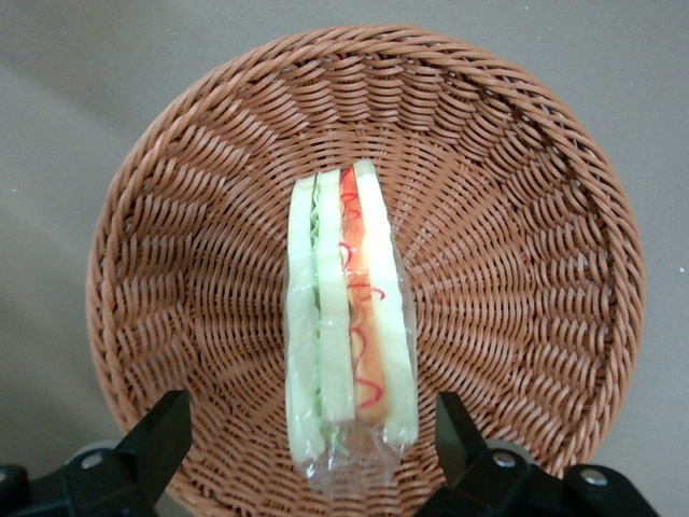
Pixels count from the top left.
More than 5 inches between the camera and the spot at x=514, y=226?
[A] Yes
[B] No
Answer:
A
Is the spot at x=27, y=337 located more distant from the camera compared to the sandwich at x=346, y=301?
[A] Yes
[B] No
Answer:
A
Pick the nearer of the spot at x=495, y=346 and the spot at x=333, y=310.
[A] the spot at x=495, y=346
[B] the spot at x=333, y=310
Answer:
B
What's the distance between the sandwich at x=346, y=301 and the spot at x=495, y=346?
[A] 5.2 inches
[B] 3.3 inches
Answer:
A
